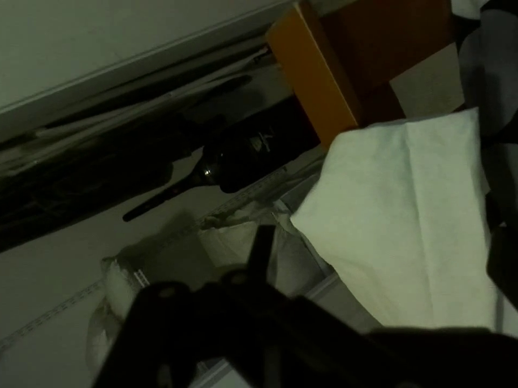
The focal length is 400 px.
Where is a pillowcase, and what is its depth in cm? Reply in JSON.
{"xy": [406, 199], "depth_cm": 30.1}
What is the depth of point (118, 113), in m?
1.40
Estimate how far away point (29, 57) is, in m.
0.89
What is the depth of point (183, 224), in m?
1.76
